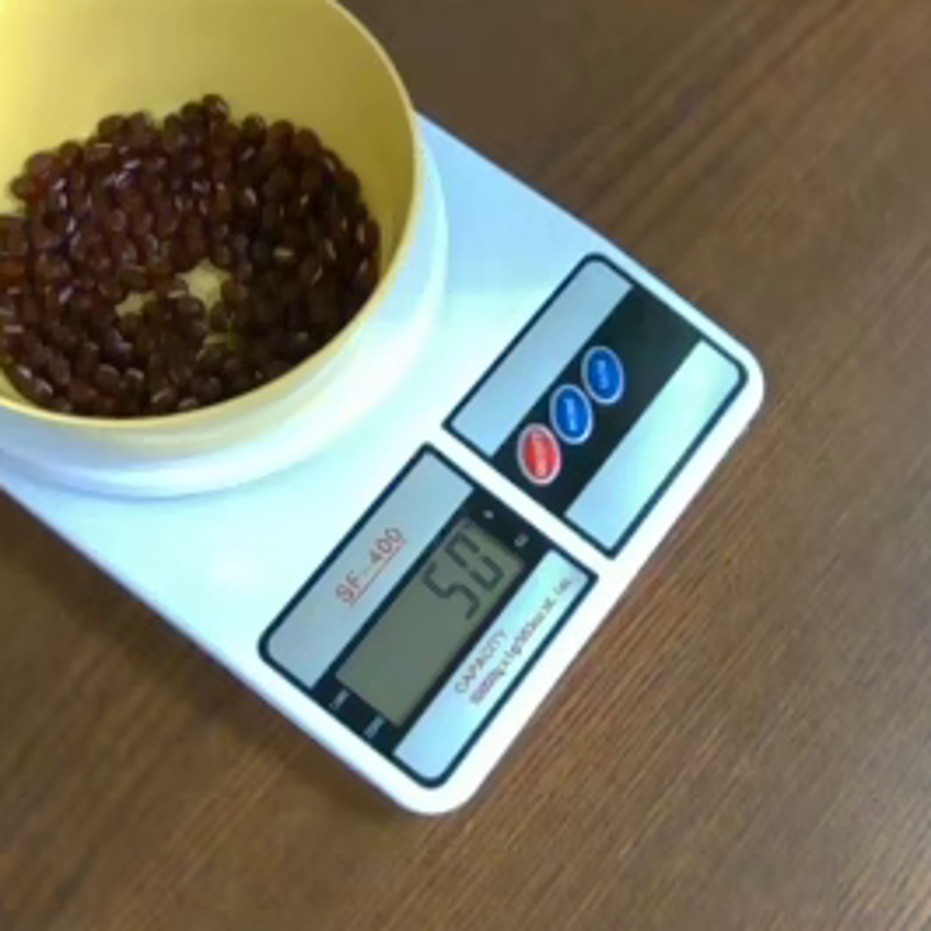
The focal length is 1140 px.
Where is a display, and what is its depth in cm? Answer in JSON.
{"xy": [463, 579], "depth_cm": 28.6}
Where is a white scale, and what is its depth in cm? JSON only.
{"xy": [393, 554], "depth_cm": 28.3}
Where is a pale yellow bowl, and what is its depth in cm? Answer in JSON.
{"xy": [124, 26], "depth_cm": 27.9}
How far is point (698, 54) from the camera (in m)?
0.365
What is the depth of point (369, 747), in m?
0.270
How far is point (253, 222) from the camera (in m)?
0.282
